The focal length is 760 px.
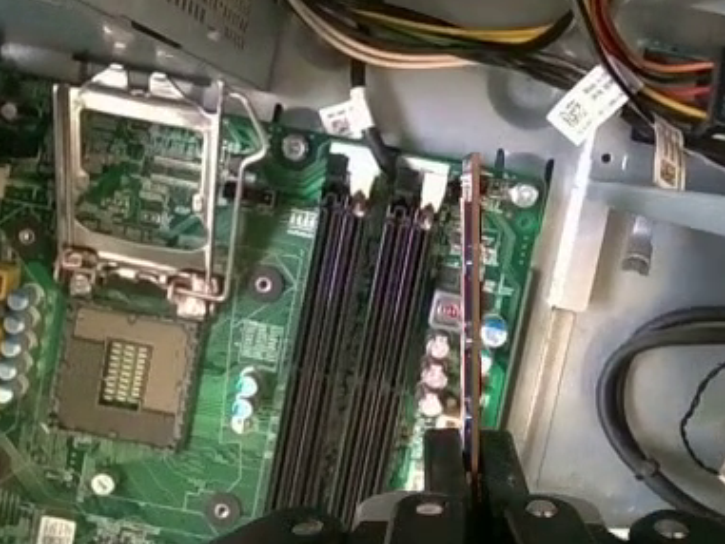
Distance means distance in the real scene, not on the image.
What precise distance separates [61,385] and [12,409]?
19 mm

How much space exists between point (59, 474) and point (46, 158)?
0.101 m

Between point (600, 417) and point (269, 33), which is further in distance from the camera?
point (600, 417)

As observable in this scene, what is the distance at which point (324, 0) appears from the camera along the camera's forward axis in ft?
0.700

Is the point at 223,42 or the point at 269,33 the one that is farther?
the point at 269,33

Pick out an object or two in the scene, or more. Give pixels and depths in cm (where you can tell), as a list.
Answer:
- open processor socket [141,252]: 23.4 cm
- ram [472,272]

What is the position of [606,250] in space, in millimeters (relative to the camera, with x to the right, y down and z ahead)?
(81, -7, 245)

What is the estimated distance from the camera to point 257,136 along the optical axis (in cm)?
23.1

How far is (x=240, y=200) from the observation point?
220mm

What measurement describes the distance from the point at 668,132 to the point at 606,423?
10.0cm

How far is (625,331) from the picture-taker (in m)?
0.249

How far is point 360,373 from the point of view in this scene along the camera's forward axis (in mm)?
236

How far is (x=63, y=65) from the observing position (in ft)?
0.786

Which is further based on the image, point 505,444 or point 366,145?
point 366,145

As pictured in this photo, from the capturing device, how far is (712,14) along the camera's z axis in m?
0.172

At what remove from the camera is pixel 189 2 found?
0.486 ft

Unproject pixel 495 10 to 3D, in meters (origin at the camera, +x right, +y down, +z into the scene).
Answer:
(0.042, -0.083, 0.232)

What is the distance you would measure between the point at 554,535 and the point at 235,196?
5.75 inches
